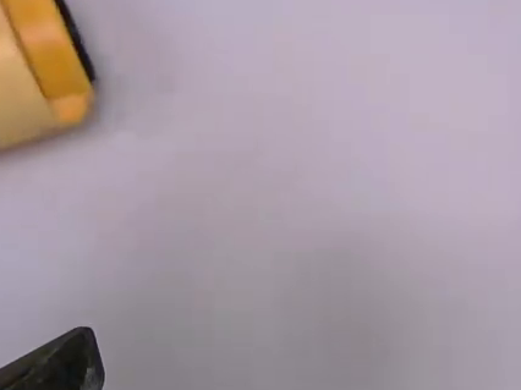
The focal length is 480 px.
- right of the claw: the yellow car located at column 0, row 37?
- No
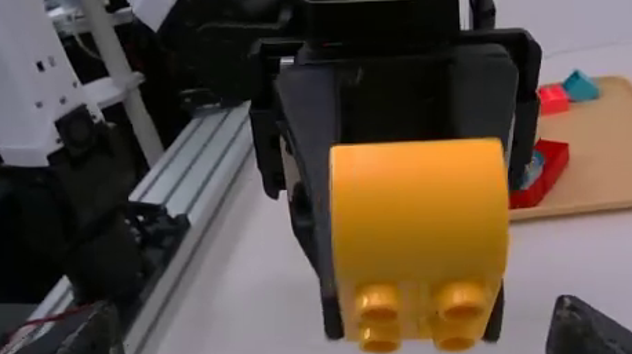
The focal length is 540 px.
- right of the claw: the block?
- Yes
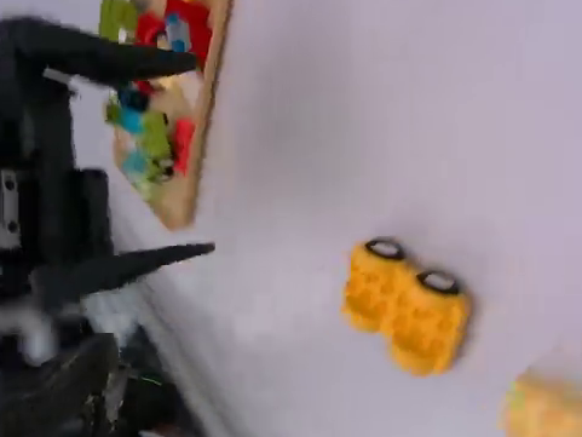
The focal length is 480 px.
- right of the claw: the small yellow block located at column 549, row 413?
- Yes
